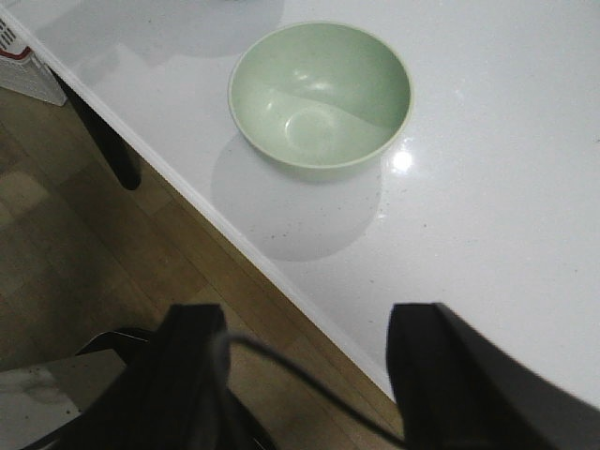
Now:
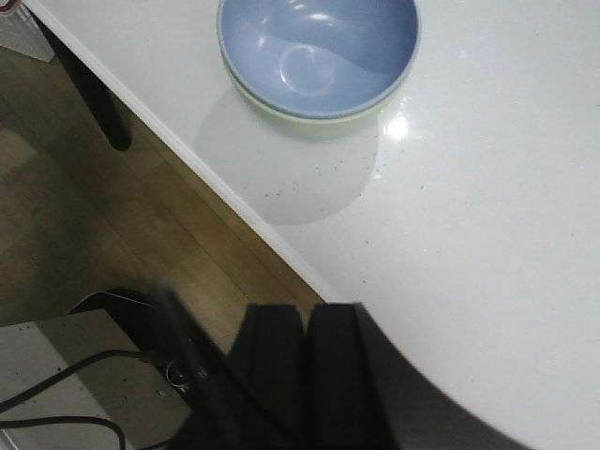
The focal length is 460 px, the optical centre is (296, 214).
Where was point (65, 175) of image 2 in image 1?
[75, 215]
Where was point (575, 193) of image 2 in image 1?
[577, 229]
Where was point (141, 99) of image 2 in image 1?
[151, 146]
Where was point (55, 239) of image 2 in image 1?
[65, 279]
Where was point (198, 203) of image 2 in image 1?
[206, 240]
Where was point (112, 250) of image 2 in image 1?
[121, 289]
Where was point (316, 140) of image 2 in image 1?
[320, 181]
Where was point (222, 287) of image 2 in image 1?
[231, 324]
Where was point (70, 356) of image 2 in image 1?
[79, 398]
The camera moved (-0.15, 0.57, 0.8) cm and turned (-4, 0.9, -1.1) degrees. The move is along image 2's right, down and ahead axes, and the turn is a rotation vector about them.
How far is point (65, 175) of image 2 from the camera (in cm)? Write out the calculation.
In image 1: (75, 215)
Lens distortion: small
With the camera's turn undone = (75, 215) rotated by (4, -0.9, 1.1) degrees = (66, 178)
Parallax in y = 178 - 175 = 3 px, too small to triangulate
Depth ~ 121.6 cm
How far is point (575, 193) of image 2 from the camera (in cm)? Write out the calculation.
In image 1: (577, 229)
Lens distortion: small
With the camera's turn undone = (577, 229) rotated by (4, -0.9, 1.1) degrees = (567, 202)
Parallax in y = 202 - 193 = 9 px, too small to triangulate
Depth ~ 34.0 cm
